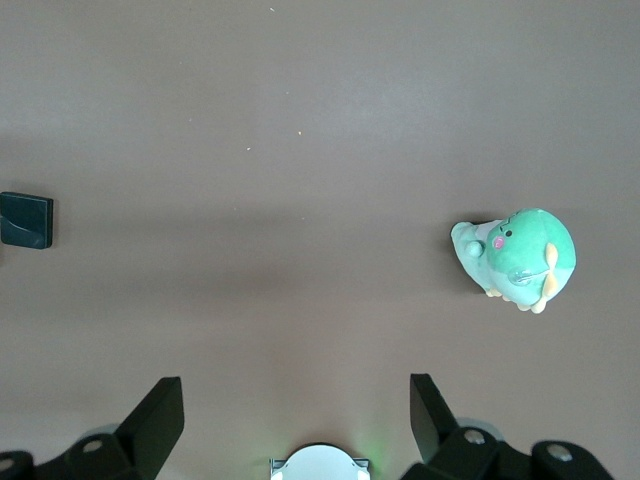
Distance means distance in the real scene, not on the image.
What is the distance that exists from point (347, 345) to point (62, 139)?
1.870ft

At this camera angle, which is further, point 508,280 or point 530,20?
point 530,20

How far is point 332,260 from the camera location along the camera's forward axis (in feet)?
2.112

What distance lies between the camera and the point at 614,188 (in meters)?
0.619

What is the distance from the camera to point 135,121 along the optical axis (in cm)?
59.2

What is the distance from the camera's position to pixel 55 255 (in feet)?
2.096

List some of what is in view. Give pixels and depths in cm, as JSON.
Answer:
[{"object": "green dinosaur plush", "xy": [515, 255], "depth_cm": 47.3}, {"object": "phone", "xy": [27, 221], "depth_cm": 61.0}]

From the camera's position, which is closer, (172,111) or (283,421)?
(172,111)

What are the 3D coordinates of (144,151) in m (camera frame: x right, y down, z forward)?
(-0.279, -0.141, 0.602)

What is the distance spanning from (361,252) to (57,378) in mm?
590

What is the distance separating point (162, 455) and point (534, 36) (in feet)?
2.251

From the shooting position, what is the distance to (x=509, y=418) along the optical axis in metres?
0.714

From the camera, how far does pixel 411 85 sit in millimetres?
584

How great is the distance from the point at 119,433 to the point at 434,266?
1.927 ft

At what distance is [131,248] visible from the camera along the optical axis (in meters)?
0.637

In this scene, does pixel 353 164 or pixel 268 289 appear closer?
pixel 353 164

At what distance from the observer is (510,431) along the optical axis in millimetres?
721

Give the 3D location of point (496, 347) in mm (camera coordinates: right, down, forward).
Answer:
(308, 188, 681)
